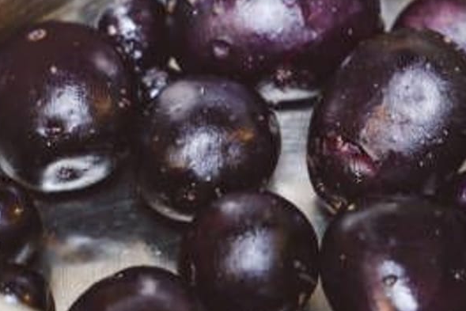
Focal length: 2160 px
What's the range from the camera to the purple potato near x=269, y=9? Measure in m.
Relative to the camera, the purple potato near x=269, y=9 sits at a depth of 0.425 m.

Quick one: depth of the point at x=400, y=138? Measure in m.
Seen from the camera, the point at x=400, y=138 lies at a depth of 0.400 m.

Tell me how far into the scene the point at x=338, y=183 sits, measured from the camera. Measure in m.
The point at x=338, y=183 has a depth from the camera of 0.408 m.

